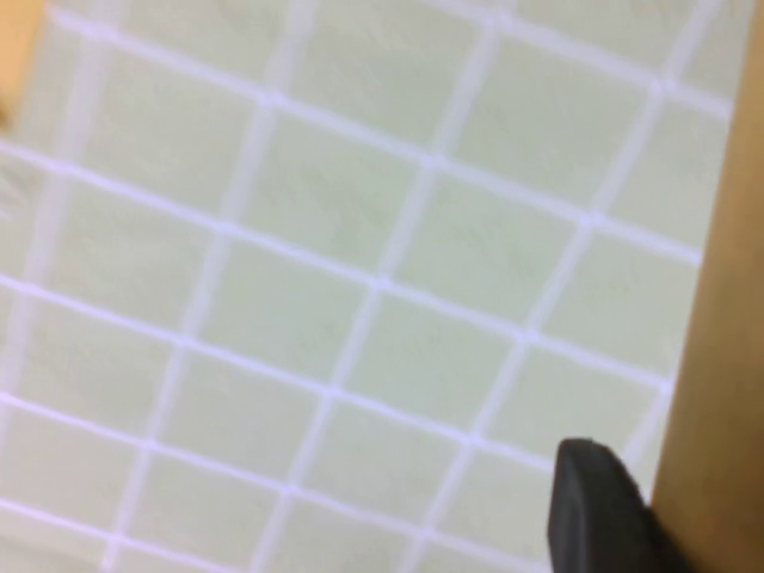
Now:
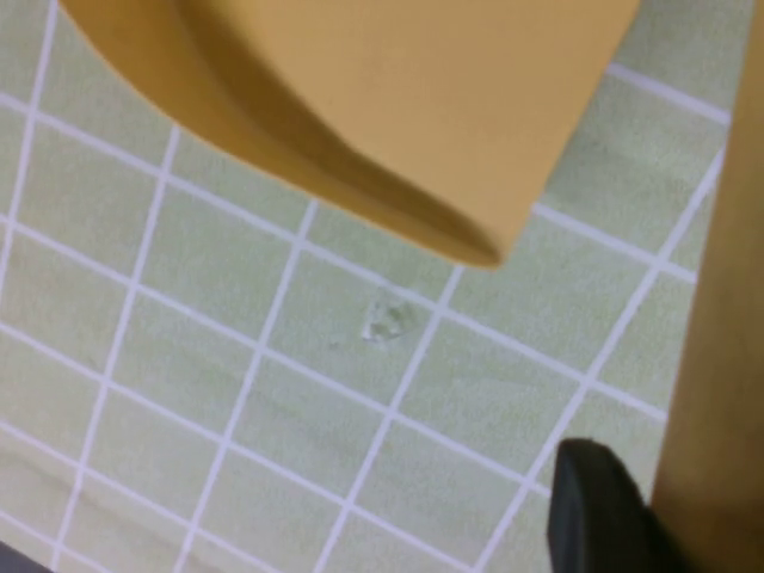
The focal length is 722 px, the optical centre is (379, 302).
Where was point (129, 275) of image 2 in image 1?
out of view
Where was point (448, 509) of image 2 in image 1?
[104, 384]
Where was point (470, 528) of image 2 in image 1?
[132, 400]
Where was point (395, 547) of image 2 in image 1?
[57, 436]
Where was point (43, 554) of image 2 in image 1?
out of view
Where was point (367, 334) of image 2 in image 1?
out of view
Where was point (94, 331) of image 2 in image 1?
out of view
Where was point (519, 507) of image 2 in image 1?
[176, 369]
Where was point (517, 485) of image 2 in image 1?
[169, 345]
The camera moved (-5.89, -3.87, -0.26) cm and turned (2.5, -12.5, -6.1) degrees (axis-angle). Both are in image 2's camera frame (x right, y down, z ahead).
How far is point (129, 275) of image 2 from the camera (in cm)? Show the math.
In image 1: out of view, so can't triangulate
Estimated depth ≈ 24.0 cm
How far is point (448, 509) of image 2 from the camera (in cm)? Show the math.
In image 1: (104, 384)
Lens distortion: small
Without the rotation = (104, 384) rotated by (-2.5, 12.5, 6.1) degrees = (264, 390)
Parallax in x = 264 − 448 = -184 px
Pixels from centre = 264 − 379 = -115 px
Depth = (focal length × move right − pixels from centre × move ahead) / parallax = (722 × (-5.89) − (-115) × (-0.26)) / (-184) = (-4252.58 − 29.9) / (-184) = -4282.48 / (-184) = 23.3 cm
